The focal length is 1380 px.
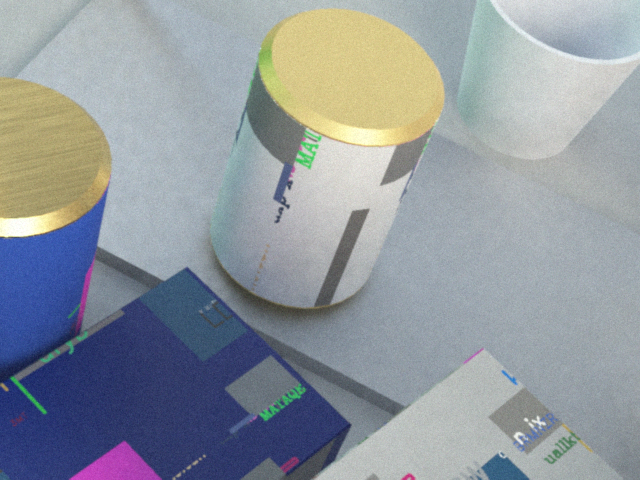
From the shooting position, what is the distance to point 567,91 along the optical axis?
2.120 feet

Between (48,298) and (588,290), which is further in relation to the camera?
(588,290)

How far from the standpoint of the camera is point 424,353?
23.14 inches

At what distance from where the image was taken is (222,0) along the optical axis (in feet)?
2.35

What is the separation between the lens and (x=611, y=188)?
27.44 inches

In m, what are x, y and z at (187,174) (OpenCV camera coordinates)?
(-0.060, -0.030, 0.620)

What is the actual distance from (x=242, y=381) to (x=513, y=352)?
0.460 ft

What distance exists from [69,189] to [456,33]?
13.25 inches

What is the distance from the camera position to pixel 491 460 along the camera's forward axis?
0.38 metres

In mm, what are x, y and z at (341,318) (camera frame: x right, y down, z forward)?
(9, 34, 589)

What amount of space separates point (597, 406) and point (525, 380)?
3.3 cm

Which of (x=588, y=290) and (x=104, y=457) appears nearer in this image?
(x=104, y=457)

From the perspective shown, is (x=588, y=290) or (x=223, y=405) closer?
(x=223, y=405)

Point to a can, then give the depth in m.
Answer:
[323,155], 0.512 m

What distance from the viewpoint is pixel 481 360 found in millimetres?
397

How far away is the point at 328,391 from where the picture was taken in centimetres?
57.4

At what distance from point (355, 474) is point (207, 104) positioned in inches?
12.67

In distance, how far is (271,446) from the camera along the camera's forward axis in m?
0.50
